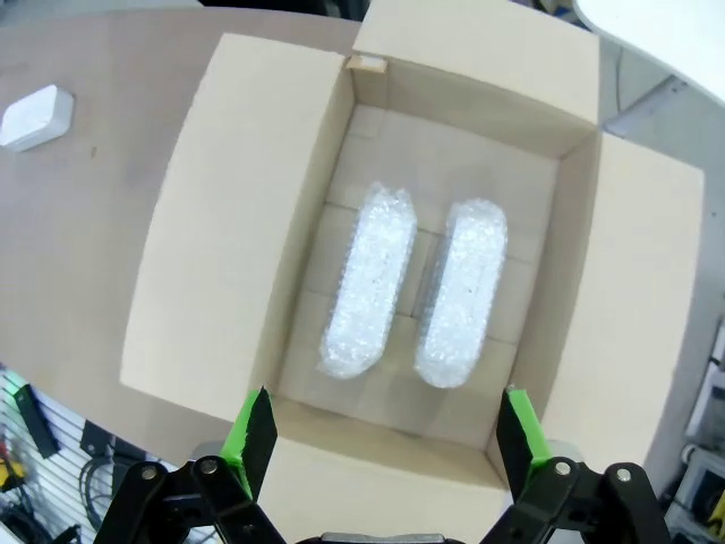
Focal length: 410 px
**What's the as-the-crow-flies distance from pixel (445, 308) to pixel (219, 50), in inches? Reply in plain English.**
In the real scene, pixel (445, 308) and pixel (219, 50) are separated by 12.4 inches, point to point.

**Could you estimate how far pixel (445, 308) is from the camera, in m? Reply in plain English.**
The distance between the lens and pixel (445, 308) is 0.350 metres.

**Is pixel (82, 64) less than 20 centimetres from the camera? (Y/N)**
N.

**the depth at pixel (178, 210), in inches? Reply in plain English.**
Pixel (178, 210) is at a depth of 12.8 inches.

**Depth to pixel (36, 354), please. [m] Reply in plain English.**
Along the camera's viewing axis, pixel (36, 354) is 0.463 metres out.

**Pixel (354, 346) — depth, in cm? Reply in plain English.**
In this image, the depth of pixel (354, 346) is roughly 35.4 centimetres.

